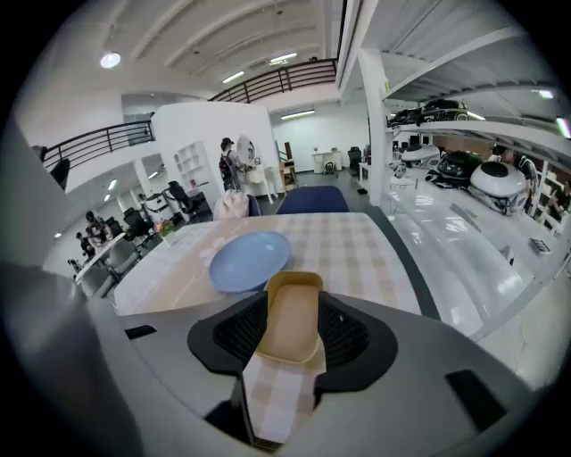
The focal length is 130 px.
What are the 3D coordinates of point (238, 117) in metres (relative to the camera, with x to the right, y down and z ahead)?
(-1.196, -2.474, 2.419)

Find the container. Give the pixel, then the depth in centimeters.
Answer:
(293, 314), 23.0 centimeters

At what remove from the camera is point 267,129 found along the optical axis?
8.310ft

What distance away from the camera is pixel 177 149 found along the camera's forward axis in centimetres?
284.0

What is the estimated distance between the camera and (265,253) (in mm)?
405

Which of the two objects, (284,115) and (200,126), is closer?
(200,126)

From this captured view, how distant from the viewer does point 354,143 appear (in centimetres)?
429.2

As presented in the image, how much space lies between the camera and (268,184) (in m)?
2.850

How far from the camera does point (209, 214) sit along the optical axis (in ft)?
10.203

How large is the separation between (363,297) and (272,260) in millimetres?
241

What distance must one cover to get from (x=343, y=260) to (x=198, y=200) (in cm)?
370.4

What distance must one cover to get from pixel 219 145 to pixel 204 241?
334.8cm

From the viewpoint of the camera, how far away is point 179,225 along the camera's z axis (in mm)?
3148

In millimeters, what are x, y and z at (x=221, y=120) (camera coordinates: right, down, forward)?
(-1645, -2498, 2466)

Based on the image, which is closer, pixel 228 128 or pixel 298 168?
pixel 228 128

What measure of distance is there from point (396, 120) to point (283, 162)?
2.084 m

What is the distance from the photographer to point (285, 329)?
20.5 centimetres

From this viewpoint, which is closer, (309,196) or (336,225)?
(336,225)
